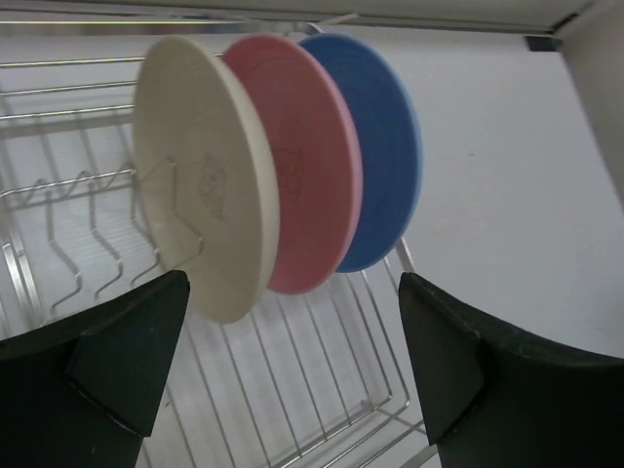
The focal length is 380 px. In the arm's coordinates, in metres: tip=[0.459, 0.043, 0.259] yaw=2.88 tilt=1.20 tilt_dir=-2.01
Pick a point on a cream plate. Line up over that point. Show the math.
Cream plate: at (202, 151)
Where the gripper would land: (214, 310)
Error right in the picture: about -0.024 m
Error up in the picture: about 0.099 m
Picture right, in the arm's axes = (cos(yaw), sin(yaw)) = (cos(2.88), sin(2.88)) = (-0.966, 0.259)
Picture up, in the arm's axes = (-sin(yaw), cos(yaw)) = (-0.259, -0.966)
Move = error right * picture right + error up * picture up = -0.024 * (-0.966, 0.259) + 0.099 * (-0.259, -0.966) = (-0.002, -0.102) m
Target = tip + move = (0.459, 0.043) + (-0.002, -0.102) = (0.457, -0.059) m
Distance to move = sqrt((-0.002)^2 + (-0.102)^2) = 0.102 m
Lined up to begin with (within 0.02 m)? 0.102 >= 0.02, so no
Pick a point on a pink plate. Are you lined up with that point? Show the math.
Pink plate: at (295, 97)
Where the gripper would land: (214, 310)
Error right in the picture: about 0.031 m
Error up in the picture: about 0.142 m
Picture right, in the arm's axes = (cos(yaw), sin(yaw)) = (cos(2.88), sin(2.88)) = (-0.966, 0.259)
Picture up, in the arm's axes = (-sin(yaw), cos(yaw)) = (-0.259, -0.966)
Move = error right * picture right + error up * picture up = 0.031 * (-0.966, 0.259) + 0.142 * (-0.259, -0.966) = (-0.067, -0.129) m
Target = tip + move = (0.459, 0.043) + (-0.067, -0.129) = (0.392, -0.086) m
Distance to move = sqrt((-0.067)^2 + (-0.129)^2) = 0.145 m
Lined up (within 0.02 m)? 0.145 >= 0.02, so no
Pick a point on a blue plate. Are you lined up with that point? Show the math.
Blue plate: at (377, 99)
Where the gripper would land: (214, 310)
Error right in the picture: about 0.091 m
Error up in the picture: about 0.150 m
Picture right, in the arm's axes = (cos(yaw), sin(yaw)) = (cos(2.88), sin(2.88)) = (-0.966, 0.259)
Picture up, in the arm's axes = (-sin(yaw), cos(yaw)) = (-0.259, -0.966)
Move = error right * picture right + error up * picture up = 0.091 * (-0.966, 0.259) + 0.150 * (-0.259, -0.966) = (-0.127, -0.121) m
Target = tip + move = (0.459, 0.043) + (-0.127, -0.121) = (0.332, -0.078) m
Distance to move = sqrt((-0.127)^2 + (-0.121)^2) = 0.175 m
Lined up (within 0.02 m)? 0.175 >= 0.02, so no
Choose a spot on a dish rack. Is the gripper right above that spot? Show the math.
Dish rack: at (274, 389)
Where the gripper would land: (214, 310)
Error right in the picture: about 0.085 m
Error up in the picture: about -0.067 m
Picture right, in the arm's axes = (cos(yaw), sin(yaw)) = (cos(2.88), sin(2.88)) = (-0.966, 0.259)
Picture up, in the arm's axes = (-sin(yaw), cos(yaw)) = (-0.259, -0.966)
Move = error right * picture right + error up * picture up = 0.085 * (-0.966, 0.259) + (-0.067) * (-0.259, -0.966) = (-0.065, 0.087) m
Target = tip + move = (0.459, 0.043) + (-0.065, 0.087) = (0.394, 0.130) m
Distance to move = sqrt((-0.065)^2 + 0.087^2) = 0.109 m
Lined up (within 0.02 m)? 0.109 >= 0.02, so no
